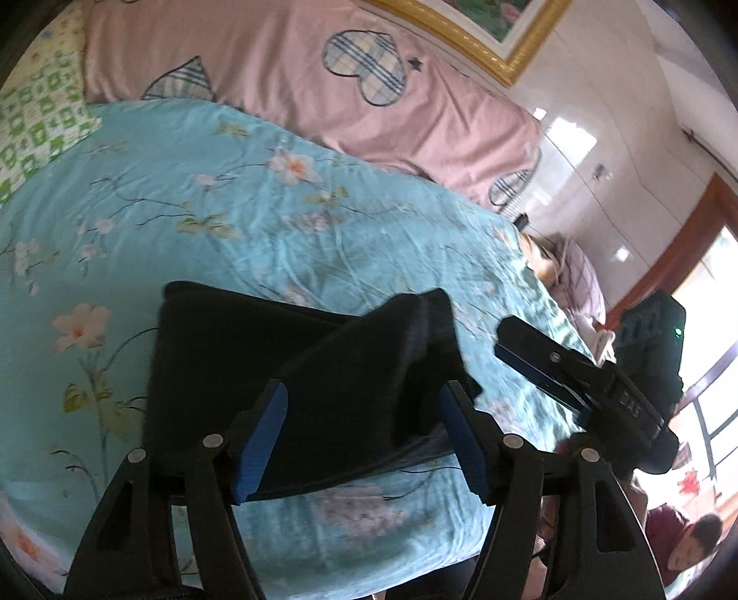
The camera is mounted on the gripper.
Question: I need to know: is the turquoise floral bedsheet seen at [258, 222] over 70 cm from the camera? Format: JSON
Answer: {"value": false}

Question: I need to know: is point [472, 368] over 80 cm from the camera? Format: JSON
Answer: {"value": false}

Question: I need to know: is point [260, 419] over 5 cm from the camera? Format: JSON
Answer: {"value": true}

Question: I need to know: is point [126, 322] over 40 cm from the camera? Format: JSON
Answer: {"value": false}

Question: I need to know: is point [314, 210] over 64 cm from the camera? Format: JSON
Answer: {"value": false}

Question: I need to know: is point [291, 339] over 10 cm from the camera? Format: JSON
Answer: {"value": true}

